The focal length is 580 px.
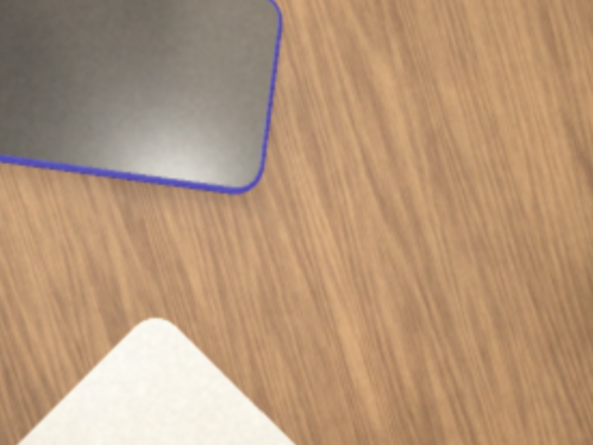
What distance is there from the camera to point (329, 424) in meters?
0.22

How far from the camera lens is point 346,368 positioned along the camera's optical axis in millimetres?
219

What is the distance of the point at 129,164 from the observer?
0.649 feet

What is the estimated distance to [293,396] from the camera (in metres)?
0.21

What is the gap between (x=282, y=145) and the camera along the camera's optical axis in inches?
8.60

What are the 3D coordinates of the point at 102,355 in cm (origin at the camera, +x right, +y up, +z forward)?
(-7.0, -4.8, 20.0)

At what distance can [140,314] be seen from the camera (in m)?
0.20

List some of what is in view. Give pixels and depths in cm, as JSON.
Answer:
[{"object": "phone", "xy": [56, 65], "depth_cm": 19.4}]

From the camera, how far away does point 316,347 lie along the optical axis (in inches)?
8.54

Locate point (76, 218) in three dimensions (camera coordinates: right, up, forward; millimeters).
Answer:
(-80, 2, 201)

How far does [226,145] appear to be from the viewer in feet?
0.67
